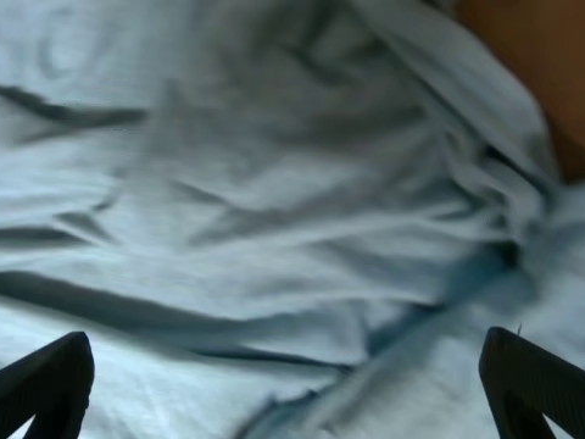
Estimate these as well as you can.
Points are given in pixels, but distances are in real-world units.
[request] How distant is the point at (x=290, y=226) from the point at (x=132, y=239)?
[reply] 0.078 m.
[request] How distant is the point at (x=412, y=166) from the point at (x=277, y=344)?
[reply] 0.108 m.
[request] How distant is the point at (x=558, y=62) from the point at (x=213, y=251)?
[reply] 0.177 m.
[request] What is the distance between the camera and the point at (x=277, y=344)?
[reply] 0.197 m.
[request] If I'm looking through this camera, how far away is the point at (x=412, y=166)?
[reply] 0.182 m.
